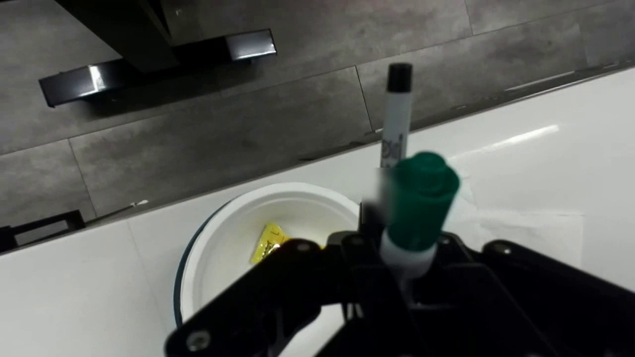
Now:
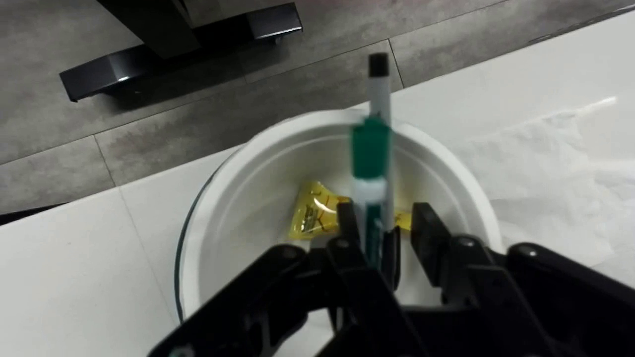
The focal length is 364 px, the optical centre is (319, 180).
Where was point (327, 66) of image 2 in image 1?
[298, 87]
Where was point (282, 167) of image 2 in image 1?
[253, 217]
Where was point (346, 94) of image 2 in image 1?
[314, 113]
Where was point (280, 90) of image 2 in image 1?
[253, 107]
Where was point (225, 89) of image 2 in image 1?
[201, 102]
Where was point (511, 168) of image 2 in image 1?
hidden
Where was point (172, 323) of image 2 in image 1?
[162, 323]
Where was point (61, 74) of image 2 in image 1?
[41, 81]
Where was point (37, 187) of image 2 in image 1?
[7, 186]
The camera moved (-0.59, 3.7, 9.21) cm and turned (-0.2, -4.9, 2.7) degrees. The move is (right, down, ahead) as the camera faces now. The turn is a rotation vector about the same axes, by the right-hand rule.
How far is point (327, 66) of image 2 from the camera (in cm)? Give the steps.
Same point in image 1: (298, 87)
Lens distortion: small
Without the rotation = (298, 87) rotated by (0.2, 4.9, -2.7) degrees = (325, 86)
Disparity in y = 86 - 66 = 20 px
Pixels from centre = 86 - 180 = -94 px
Depth = (focal length × move down - pixels from centre × move ahead) / disparity = (364 × 3.7 - (-94) × 9.21) / 20 = (1346.8 - (-865.74)) / 20 = 2212.54 / 20 = 110.6 cm
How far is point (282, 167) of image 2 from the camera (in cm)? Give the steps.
Same point in image 1: (253, 217)
Lens distortion: small
Without the rotation = (253, 217) rotated by (0.2, 4.9, -2.7) degrees = (287, 218)
Disparity in y = 218 - 167 = 51 px
Pixels from centre = 218 - 180 = 38 px
Depth = (focal length × move down - pixels from centre × move ahead) / disparity = (364 × 3.7 - 38 × 9.21) / 51 = (1346.8 - 349.98) / 51 = 996.82 / 51 = 19.5 cm
